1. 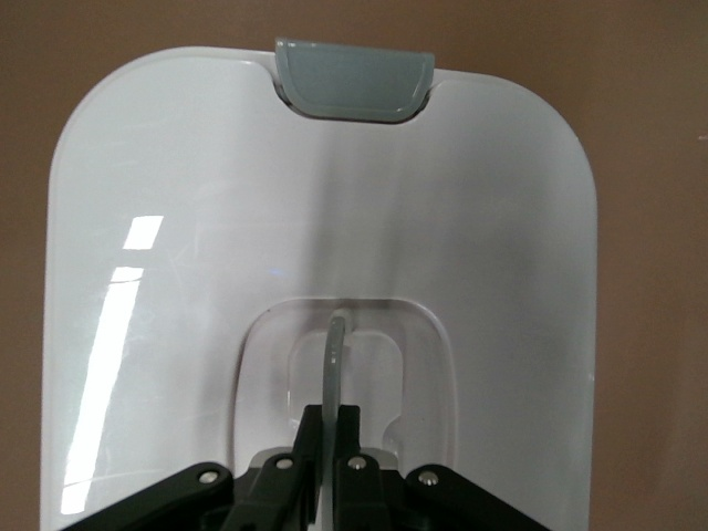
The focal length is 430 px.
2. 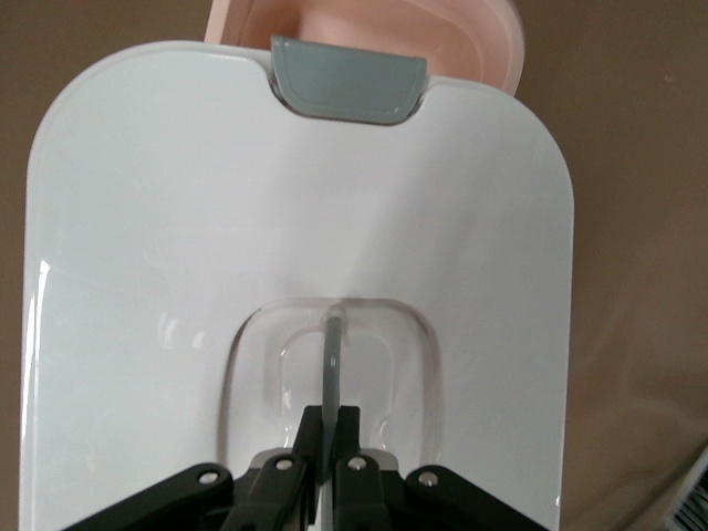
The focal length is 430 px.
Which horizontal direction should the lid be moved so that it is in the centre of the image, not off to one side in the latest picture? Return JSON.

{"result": "right"}

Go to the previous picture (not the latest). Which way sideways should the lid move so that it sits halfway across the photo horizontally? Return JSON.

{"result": "left"}

